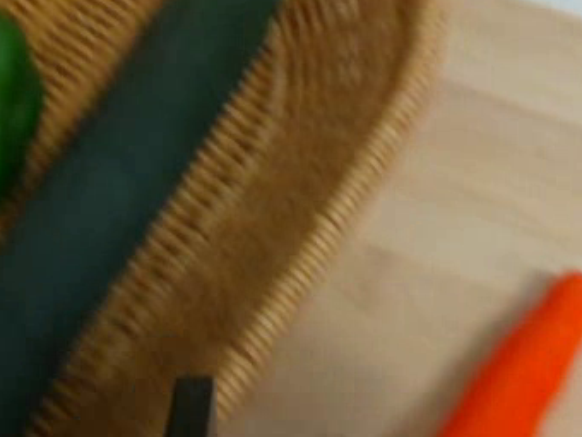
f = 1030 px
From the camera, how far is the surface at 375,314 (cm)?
About 34.9 centimetres.
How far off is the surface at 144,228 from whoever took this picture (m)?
About 0.312 metres.
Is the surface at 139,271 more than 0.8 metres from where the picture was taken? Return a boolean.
False
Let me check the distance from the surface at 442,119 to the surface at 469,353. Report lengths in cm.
About 8.8 centimetres.
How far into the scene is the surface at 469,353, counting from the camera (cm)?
About 34.6 centimetres.
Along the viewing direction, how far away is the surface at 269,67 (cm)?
About 37.8 centimetres.
